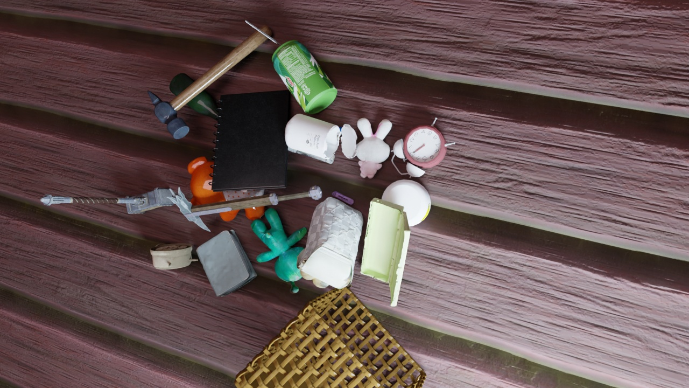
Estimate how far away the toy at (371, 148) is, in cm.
103.3
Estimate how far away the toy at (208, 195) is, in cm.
111.3
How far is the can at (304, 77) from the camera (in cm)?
105.7
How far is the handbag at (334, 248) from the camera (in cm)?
101.1
